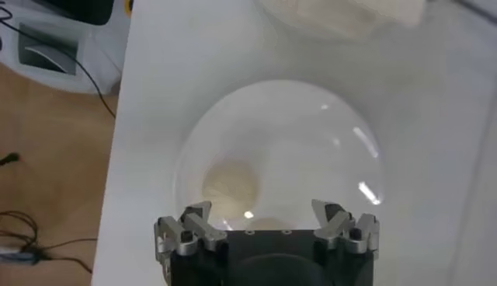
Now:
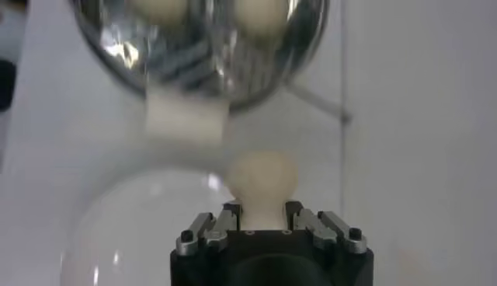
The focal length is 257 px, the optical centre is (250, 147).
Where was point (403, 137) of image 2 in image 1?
out of view
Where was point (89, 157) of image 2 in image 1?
[206, 60]
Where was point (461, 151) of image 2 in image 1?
out of view
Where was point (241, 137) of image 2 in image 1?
[373, 62]
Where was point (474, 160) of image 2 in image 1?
out of view
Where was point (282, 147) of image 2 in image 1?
[419, 81]
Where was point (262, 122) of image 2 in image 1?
[400, 45]
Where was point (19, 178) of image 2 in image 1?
[138, 72]
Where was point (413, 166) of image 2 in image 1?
out of view
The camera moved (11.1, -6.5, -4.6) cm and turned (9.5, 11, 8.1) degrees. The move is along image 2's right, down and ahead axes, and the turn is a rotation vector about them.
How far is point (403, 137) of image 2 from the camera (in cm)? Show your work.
Match in image 1: out of view, so can't triangulate
Depth by eye ≈ 44.3 cm
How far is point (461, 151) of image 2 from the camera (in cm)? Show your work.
Match in image 1: out of view, so can't triangulate
Depth by eye ≈ 37.0 cm
